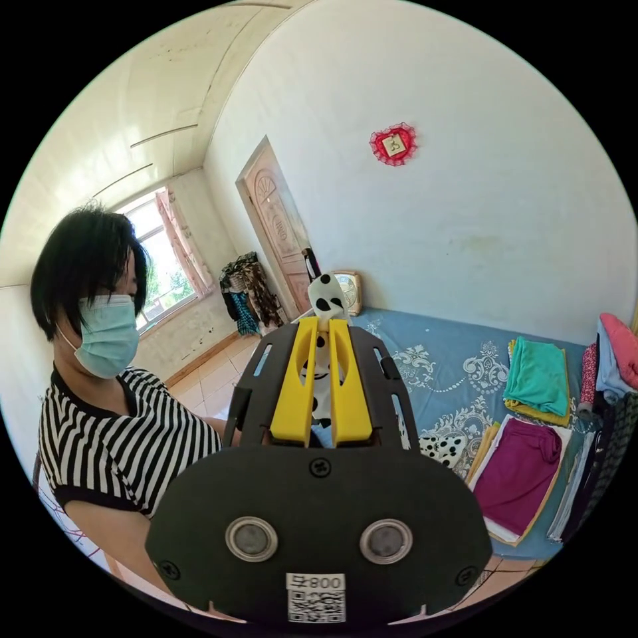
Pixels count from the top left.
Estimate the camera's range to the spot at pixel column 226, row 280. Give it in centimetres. 269.8 cm.
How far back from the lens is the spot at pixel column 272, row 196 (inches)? 74.3 in.
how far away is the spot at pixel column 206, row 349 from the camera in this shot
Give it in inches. 129.2 in.
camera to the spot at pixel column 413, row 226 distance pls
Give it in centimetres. 102.3 cm.
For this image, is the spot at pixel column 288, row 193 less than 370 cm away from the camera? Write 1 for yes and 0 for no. 1
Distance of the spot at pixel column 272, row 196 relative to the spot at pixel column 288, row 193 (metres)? 0.335 m.
